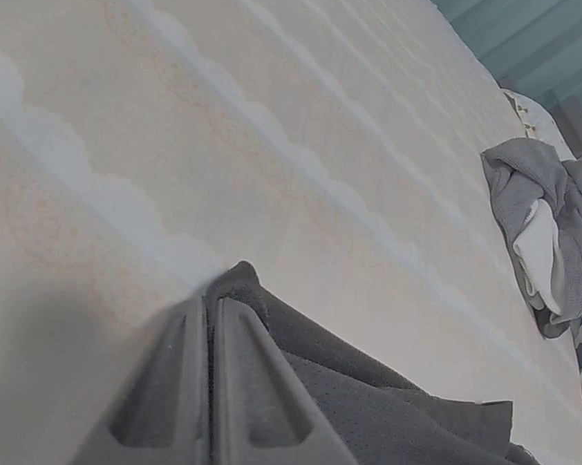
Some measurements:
I'd like the distance from the camera to pixel <6, 5>. I need it in cm.
=> 7.5 centimetres
I'd like the distance from the camera to pixel <330, 142>. I need it in cm.
=> 18.4 centimetres
I'd like the distance from the camera to pixel <274, 173>. I need it in cm.
=> 14.6 centimetres
I'd like the distance from the camera to pixel <361, 214>. I need it in cm.
=> 18.3 centimetres
I'd like the distance from the camera to pixel <182, 4>. I need it in cm.
=> 13.5 centimetres
I'd like the distance from the camera to pixel <451, 57>. I need it in cm.
=> 63.3 centimetres
I need to know if pixel <413, 287> is closer than 10 centimetres to the camera.
=> No
What distance is there between pixel <361, 214> and pixel <451, 57>? I need it in cm.
=> 61.9 centimetres
